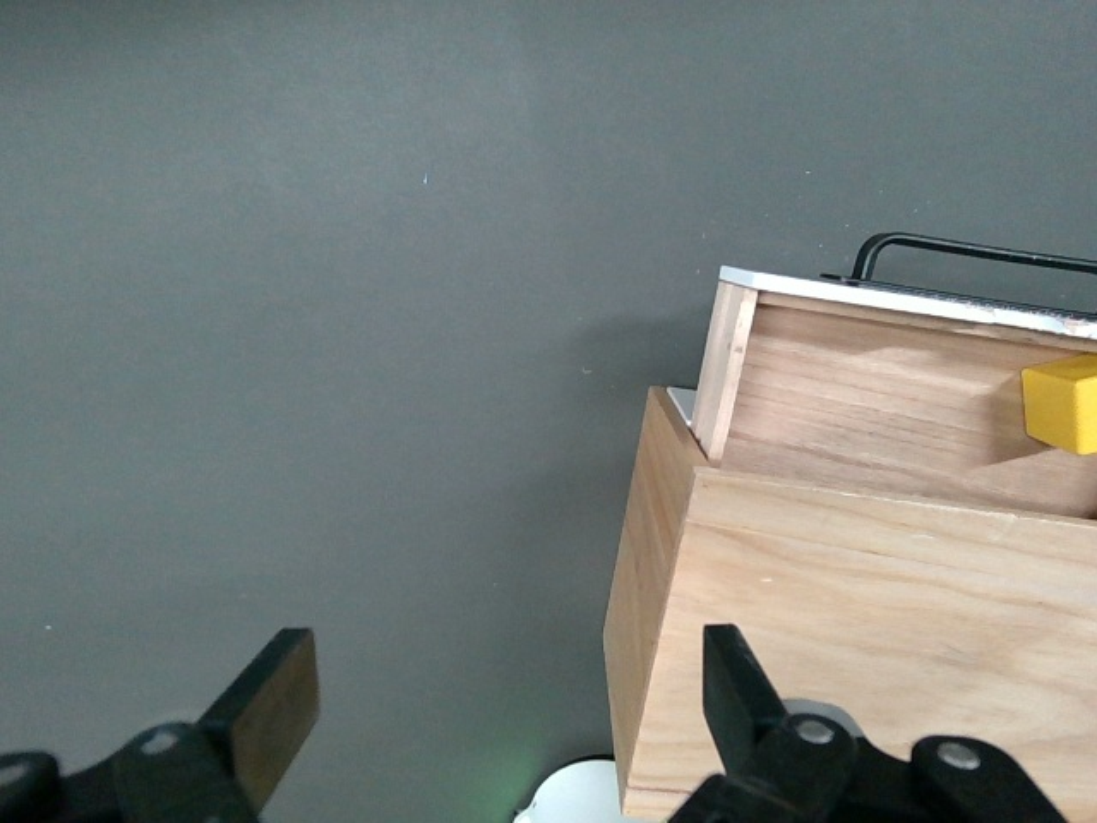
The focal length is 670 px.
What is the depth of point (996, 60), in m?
0.505
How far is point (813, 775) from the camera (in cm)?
9.5
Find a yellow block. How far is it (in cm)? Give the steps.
Location: (1060, 390)
Edge pixels: (1059, 360), (1059, 448)
Size in the image = 448 - 360 = 88 px
Real size ~ 5.7 cm
Distance from the camera = focal length * real size / size in the image = 670 * 5.7 / 88 = 43.4 cm
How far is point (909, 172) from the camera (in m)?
0.528
